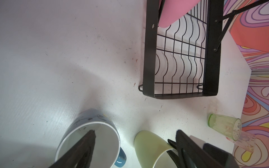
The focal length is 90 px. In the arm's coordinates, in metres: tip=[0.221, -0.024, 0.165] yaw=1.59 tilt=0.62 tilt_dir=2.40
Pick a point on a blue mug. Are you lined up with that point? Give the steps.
Blue mug: at (93, 120)
Where the gripper would land if it went straight down: (106, 102)
Offset right in the image ≈ -0.035 m
Offset up in the image ≈ 0.002 m
Image right, in the arm's axes = (cos(yaw), sin(yaw)) = (cos(1.59), sin(1.59)) = (-0.019, 1.000)
Image up, in the arm's axes = (-sin(yaw), cos(yaw)) = (-1.000, -0.019)
Move = offset right × image right + offset up × image up = -0.035 × (-0.019, 1.000) + 0.002 × (-1.000, -0.019) = (-0.001, -0.035) m
Goal = tip + move = (0.221, -0.024) + (-0.001, -0.035) = (0.220, -0.059) m
Distance to move = √((-0.001)² + (-0.035)²) = 0.035 m
Lined up (within 0.02 m)? 0.035 ≥ 0.02, so no
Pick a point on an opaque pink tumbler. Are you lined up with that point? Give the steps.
Opaque pink tumbler: at (174, 13)
Where the gripper would land if it went straight down: (106, 102)
Offset right in the image ≈ 0.136 m
Offset up in the image ≈ 0.193 m
Image right, in the arm's axes = (cos(yaw), sin(yaw)) = (cos(1.59), sin(1.59)) = (-0.019, 1.000)
Image up, in the arm's axes = (-sin(yaw), cos(yaw)) = (-1.000, -0.019)
Move = offset right × image right + offset up × image up = 0.136 × (-0.019, 1.000) + 0.193 × (-1.000, -0.019) = (-0.196, 0.132) m
Goal = tip + move = (0.221, -0.024) + (-0.196, 0.132) = (0.025, 0.108) m
Distance to move = √((-0.196)² + 0.132²) = 0.236 m
Lined up (within 0.02 m)? 0.236 ≥ 0.02, so no
